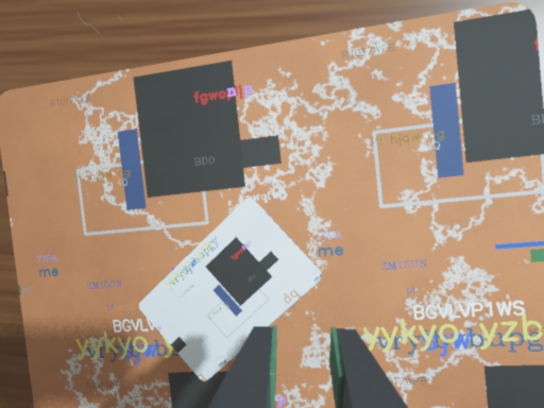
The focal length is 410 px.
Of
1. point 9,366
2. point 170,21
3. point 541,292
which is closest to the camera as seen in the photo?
point 541,292

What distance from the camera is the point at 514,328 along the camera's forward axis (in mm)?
184

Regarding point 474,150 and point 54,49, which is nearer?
point 474,150

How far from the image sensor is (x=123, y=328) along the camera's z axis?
221mm

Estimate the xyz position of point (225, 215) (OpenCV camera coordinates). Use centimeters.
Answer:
(-2.3, 0.6, 20.7)

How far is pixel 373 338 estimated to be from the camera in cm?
19.6

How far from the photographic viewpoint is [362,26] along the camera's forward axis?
192 millimetres

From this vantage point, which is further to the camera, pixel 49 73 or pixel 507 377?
pixel 49 73

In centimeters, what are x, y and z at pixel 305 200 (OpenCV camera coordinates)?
(1.6, -0.2, 19.9)

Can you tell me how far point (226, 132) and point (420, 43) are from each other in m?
0.099

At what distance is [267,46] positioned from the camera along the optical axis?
0.649ft

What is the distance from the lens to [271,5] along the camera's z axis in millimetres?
199

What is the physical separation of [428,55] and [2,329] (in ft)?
0.899

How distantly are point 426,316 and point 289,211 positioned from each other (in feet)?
0.265

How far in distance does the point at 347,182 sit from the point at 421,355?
89 mm

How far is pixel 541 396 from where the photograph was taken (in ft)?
0.603

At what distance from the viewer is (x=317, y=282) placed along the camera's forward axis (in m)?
0.199

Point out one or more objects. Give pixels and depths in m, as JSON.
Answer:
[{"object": "card", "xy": [228, 288], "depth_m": 0.207}]
